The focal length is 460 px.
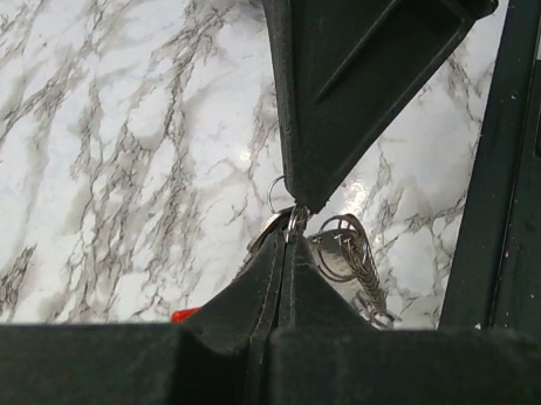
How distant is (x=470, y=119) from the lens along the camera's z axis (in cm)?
41.4

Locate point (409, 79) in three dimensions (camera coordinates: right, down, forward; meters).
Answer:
(0.045, -0.040, 0.144)

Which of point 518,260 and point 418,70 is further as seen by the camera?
point 518,260

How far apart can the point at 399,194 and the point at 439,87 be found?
0.124 meters

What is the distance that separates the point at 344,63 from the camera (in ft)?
0.465

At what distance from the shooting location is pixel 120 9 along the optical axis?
1.909 ft

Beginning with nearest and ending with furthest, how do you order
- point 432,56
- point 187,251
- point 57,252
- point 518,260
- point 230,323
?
point 230,323 < point 432,56 < point 518,260 < point 187,251 < point 57,252

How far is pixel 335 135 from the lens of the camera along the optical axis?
0.483 ft

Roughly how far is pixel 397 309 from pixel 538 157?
0.185 meters

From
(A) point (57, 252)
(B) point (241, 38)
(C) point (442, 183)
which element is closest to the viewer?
(C) point (442, 183)

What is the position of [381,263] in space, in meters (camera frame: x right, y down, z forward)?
(0.093, 0.051, 0.378)

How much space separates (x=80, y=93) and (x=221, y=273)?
0.286 m

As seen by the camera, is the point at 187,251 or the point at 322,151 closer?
the point at 322,151

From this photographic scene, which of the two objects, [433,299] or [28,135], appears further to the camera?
[28,135]

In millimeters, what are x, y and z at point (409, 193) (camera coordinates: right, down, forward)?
(123, -8, 398)

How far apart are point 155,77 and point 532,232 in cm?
41.4

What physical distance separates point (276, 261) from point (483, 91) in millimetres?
384

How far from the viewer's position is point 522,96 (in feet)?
1.364

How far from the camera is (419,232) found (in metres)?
0.382

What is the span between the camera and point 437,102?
0.430 metres

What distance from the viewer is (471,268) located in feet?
1.190

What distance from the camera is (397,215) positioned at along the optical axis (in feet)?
1.286

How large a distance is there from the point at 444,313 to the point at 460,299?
1.8 cm
